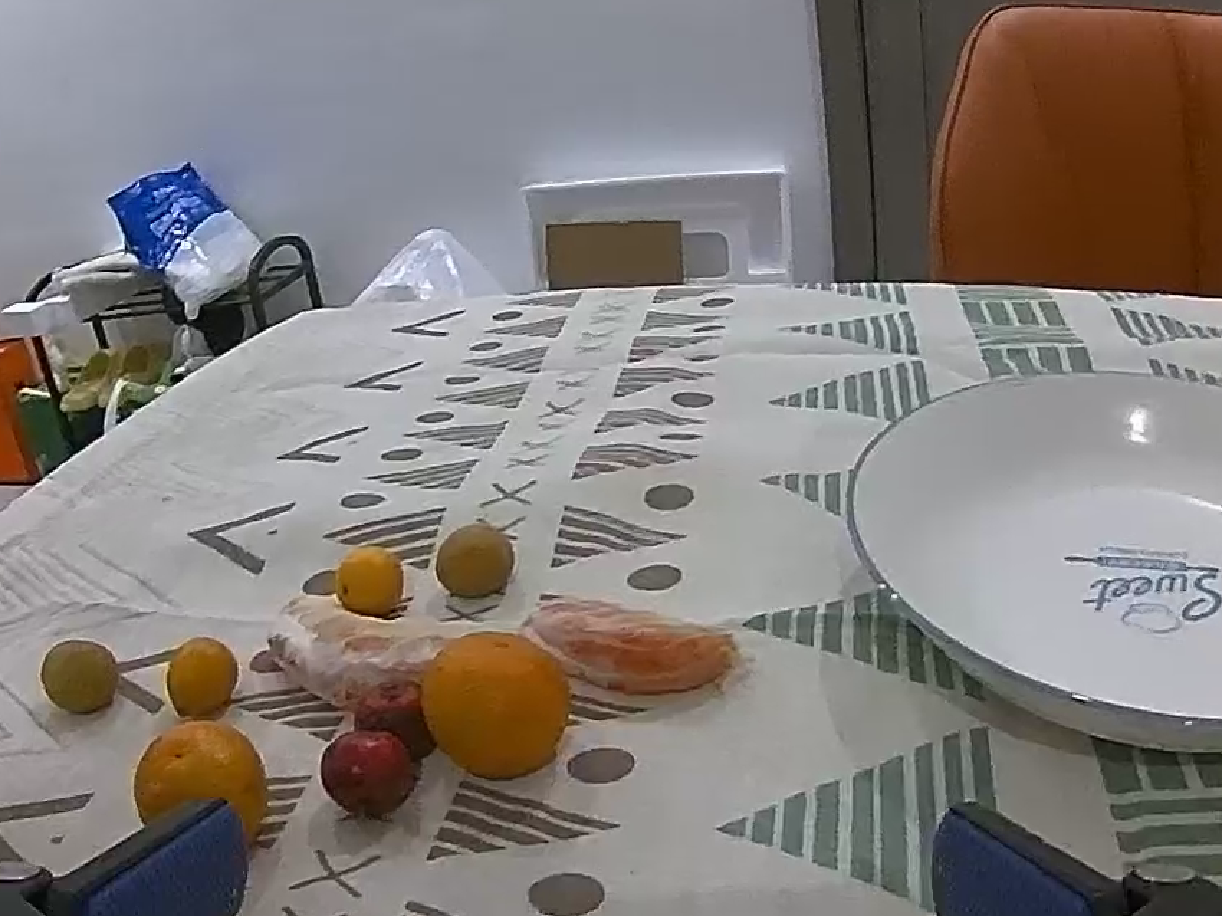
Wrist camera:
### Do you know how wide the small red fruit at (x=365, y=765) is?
25 mm

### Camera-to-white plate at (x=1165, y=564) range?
324 mm

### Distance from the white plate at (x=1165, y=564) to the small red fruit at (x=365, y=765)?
263 mm

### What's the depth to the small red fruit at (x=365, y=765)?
280 mm

